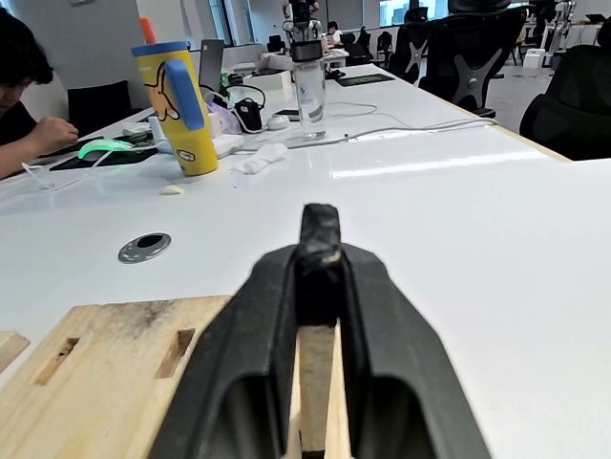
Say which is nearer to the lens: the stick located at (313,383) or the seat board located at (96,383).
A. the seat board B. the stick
B
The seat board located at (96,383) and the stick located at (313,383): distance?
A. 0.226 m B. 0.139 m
B
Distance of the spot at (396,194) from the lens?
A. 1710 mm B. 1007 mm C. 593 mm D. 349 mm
D
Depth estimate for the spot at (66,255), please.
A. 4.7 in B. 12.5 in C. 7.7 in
B
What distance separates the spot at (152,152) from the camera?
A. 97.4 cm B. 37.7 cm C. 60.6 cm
C
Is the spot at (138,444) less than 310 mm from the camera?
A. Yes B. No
A
